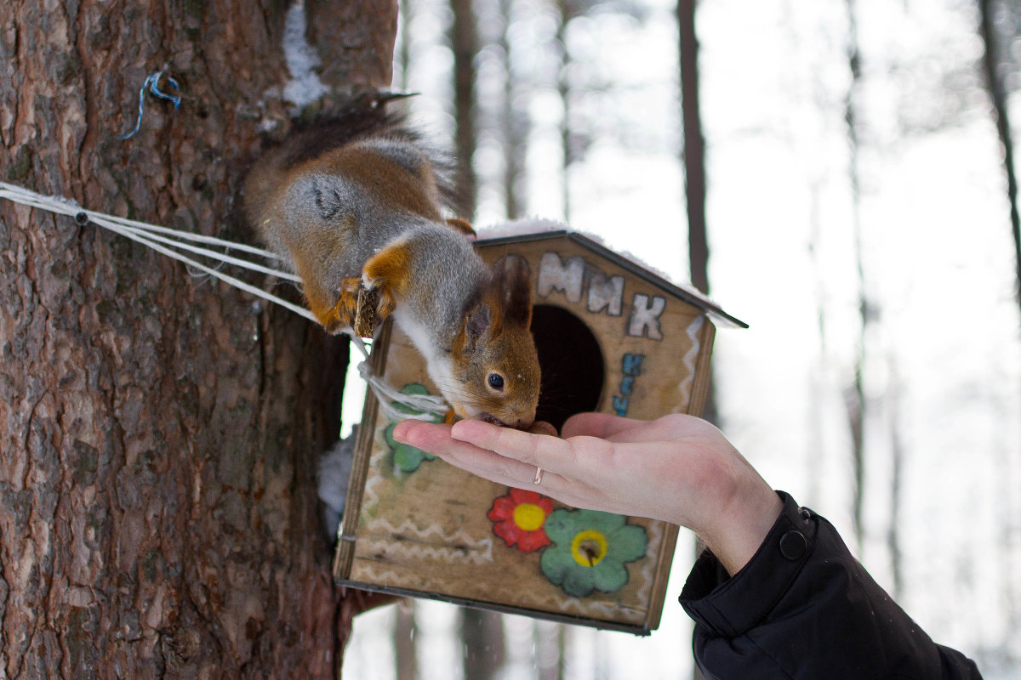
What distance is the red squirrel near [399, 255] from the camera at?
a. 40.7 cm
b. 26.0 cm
a
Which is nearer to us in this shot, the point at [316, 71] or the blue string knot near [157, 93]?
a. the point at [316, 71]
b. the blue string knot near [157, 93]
b
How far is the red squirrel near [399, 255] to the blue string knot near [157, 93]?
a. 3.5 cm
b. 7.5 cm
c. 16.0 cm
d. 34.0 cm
c
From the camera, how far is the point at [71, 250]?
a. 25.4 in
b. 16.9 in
b
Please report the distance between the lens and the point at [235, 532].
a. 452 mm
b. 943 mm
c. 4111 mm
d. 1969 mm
a
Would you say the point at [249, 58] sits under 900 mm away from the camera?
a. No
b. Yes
b
